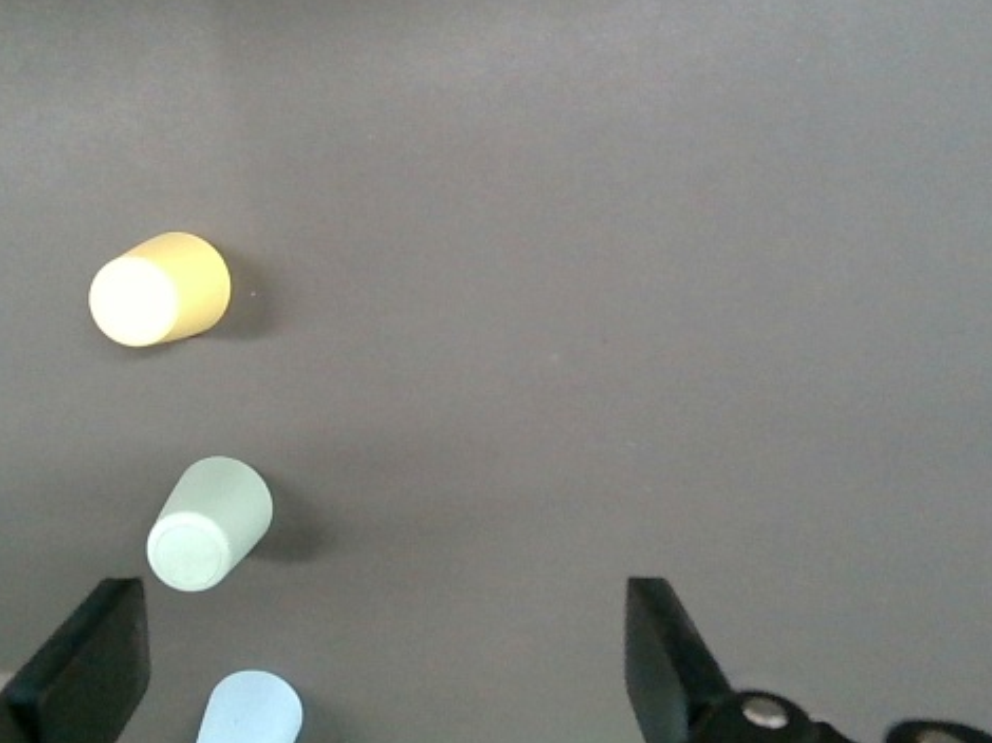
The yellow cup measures 6.4 cm across.
